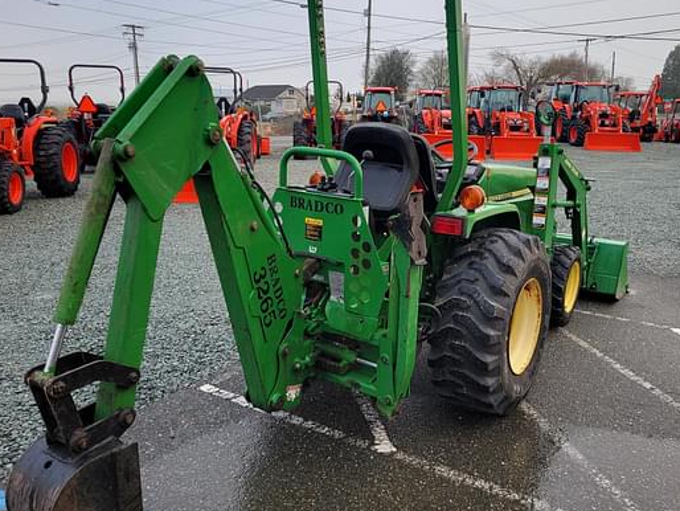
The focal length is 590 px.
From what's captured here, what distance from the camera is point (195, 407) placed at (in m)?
3.63

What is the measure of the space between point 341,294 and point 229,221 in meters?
0.78

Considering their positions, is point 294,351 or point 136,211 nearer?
point 136,211

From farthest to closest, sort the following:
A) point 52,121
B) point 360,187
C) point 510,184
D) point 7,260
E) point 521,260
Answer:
1. point 52,121
2. point 7,260
3. point 510,184
4. point 521,260
5. point 360,187

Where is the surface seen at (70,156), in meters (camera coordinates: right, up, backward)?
(-5.12, 1.88, -11.43)

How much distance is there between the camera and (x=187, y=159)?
2205 mm

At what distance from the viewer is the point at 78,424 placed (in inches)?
76.3

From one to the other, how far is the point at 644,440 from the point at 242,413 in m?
2.34

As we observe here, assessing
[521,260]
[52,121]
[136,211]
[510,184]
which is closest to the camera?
[136,211]

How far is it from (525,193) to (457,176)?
1.59 m

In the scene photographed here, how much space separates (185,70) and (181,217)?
7740 millimetres

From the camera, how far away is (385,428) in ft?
11.1

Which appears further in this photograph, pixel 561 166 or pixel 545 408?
pixel 561 166

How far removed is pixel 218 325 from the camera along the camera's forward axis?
4.95m

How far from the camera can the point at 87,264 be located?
6.46 feet

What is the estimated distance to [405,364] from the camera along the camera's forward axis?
282 cm

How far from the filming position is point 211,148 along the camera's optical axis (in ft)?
7.54

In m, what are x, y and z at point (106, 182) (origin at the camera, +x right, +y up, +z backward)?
(-0.77, 0.24, -1.97)

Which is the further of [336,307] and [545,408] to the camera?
[545,408]

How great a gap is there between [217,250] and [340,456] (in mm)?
1346

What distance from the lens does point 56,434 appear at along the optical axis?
192cm

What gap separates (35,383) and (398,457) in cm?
188

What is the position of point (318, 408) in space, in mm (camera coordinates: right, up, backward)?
(-132, -938, -3608)
